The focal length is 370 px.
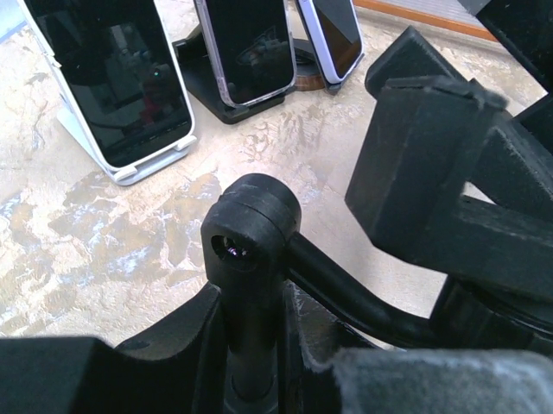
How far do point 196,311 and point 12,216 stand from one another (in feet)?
0.741

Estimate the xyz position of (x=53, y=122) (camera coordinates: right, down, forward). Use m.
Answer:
(-0.190, -0.072, 0.317)

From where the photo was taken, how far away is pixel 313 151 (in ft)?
1.029

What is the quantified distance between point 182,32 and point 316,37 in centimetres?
18.1

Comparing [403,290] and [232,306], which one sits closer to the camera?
[232,306]

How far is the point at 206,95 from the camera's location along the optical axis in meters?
0.339

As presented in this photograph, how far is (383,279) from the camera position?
24.0cm

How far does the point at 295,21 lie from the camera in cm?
38.3

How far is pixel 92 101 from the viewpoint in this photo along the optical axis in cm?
23.1

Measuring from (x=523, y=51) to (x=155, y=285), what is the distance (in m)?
0.215

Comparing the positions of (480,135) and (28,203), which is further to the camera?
(28,203)

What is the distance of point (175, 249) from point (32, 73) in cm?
25.8

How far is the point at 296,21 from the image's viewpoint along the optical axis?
1.258 ft

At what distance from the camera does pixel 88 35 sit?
218mm

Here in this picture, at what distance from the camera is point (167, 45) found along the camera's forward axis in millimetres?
249

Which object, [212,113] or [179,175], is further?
[212,113]

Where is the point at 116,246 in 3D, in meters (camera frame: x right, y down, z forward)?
(-0.105, 0.026, 0.244)

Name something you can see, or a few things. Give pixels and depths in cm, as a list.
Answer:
- white stand (126, 175): 26.1 cm
